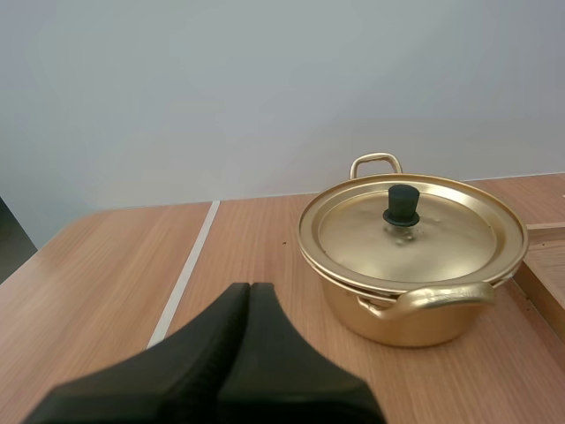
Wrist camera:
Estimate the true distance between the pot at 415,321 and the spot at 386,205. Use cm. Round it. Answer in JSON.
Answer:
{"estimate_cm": 11}
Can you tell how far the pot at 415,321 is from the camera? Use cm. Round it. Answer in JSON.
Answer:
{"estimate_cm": 22}
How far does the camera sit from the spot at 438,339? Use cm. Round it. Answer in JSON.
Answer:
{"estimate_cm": 24}
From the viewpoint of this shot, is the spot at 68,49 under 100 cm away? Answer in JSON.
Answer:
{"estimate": true}
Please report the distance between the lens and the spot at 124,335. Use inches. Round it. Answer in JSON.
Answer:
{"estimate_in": 12}
